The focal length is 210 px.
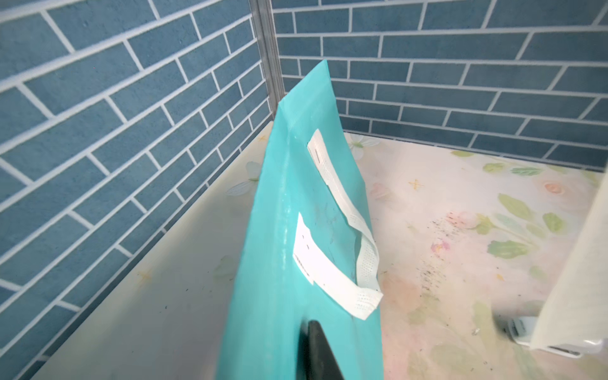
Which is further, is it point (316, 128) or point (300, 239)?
point (316, 128)

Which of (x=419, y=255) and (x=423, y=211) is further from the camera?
(x=423, y=211)

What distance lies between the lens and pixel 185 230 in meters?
0.396

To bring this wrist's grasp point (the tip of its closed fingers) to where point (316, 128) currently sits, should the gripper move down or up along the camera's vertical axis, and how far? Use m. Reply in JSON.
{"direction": "up", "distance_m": 0.102}

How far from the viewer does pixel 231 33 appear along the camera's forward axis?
0.441 m

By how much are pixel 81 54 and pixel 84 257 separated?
10.13 inches

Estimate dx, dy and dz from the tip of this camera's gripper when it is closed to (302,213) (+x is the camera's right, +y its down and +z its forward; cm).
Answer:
(0.3, -4.6, 1.7)

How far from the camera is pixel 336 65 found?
475mm

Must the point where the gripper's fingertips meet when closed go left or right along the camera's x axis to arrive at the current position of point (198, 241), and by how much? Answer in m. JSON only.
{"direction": "left", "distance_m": 0.174}

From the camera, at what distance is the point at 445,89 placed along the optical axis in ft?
1.380

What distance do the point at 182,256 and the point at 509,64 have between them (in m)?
0.630

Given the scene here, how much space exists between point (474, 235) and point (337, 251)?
28.8cm

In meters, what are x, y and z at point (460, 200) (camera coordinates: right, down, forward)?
(0.278, -0.006, 0.360)

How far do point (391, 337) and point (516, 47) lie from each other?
0.463 m

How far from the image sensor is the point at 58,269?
29.1 cm

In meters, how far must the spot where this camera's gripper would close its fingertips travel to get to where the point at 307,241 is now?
0.036

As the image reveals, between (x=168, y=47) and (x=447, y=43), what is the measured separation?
472mm

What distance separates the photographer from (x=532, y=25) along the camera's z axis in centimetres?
32.1

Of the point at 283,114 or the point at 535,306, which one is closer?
the point at 283,114

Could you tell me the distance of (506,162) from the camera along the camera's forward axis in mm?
403

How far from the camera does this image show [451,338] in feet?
0.806

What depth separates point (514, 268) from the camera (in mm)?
283

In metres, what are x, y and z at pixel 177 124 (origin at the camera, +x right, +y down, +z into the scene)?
(-0.220, -0.136, 0.390)

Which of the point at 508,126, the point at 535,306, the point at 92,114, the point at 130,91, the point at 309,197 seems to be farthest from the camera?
the point at 508,126

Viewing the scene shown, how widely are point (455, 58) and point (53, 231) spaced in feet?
2.209

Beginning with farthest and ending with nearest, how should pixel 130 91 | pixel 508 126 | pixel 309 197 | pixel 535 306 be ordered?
1. pixel 508 126
2. pixel 130 91
3. pixel 535 306
4. pixel 309 197

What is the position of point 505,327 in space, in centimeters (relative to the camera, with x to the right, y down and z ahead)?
(24.3, 13.3, 24.5)
